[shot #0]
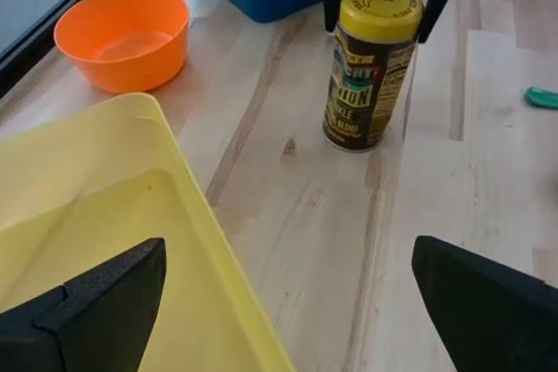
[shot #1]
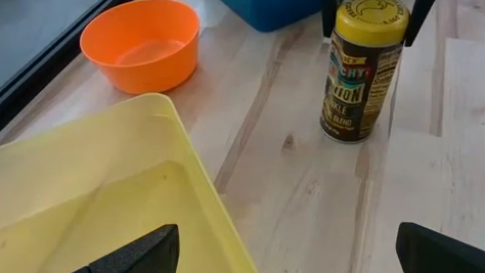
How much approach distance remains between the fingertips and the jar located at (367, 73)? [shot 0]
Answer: 0.146 metres
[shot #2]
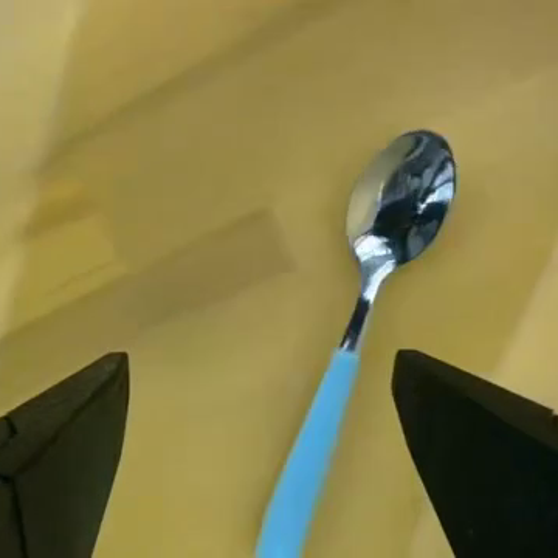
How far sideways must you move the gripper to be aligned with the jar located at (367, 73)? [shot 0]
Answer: 0.058 metres to the right
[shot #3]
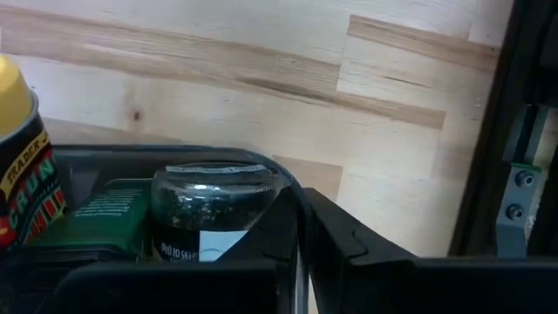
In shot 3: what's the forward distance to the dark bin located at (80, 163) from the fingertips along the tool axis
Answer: 0.050 metres
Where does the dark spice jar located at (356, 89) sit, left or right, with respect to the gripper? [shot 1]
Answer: right
